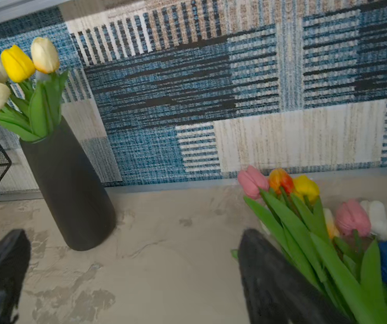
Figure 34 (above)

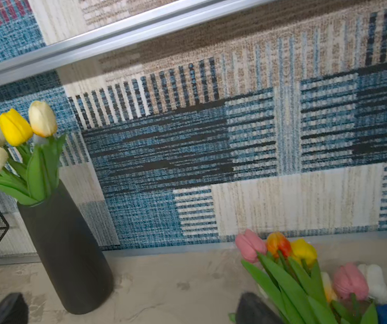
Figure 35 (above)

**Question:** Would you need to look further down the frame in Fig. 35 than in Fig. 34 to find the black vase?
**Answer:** yes

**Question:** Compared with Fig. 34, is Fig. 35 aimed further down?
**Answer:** no

